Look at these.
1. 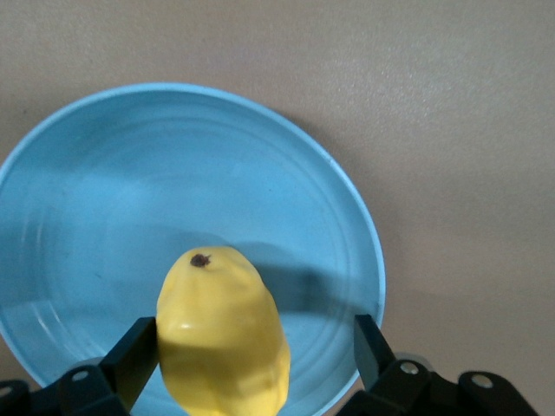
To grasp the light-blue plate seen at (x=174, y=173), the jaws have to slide left.
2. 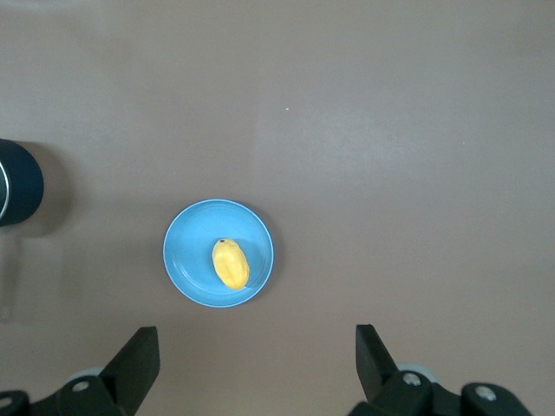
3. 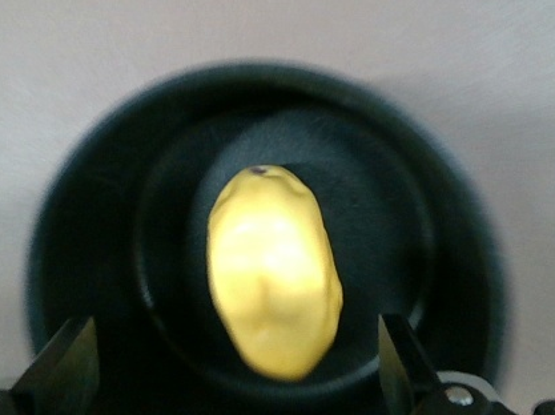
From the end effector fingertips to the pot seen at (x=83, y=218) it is 0.08 metres.
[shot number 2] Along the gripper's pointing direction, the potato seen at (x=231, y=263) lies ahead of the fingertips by 0.39 metres.
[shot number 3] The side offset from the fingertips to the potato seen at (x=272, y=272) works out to 0.01 metres to the right.
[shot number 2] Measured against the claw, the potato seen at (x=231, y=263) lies left.
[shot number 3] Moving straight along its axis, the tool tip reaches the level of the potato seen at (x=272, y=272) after 0.03 metres.
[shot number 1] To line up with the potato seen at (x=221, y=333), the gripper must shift left.
